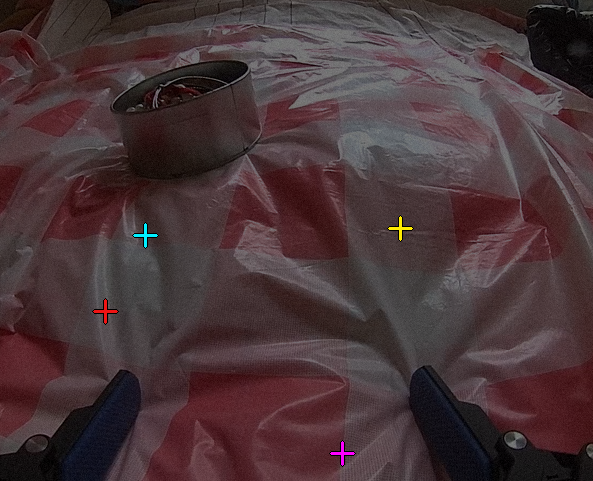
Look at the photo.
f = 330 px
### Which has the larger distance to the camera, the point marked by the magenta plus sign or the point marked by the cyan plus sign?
the point marked by the cyan plus sign

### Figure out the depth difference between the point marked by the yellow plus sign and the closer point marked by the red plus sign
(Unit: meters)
0.03 m

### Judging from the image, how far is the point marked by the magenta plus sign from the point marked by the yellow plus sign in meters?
0.10 m

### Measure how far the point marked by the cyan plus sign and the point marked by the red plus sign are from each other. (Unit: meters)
0.04 m

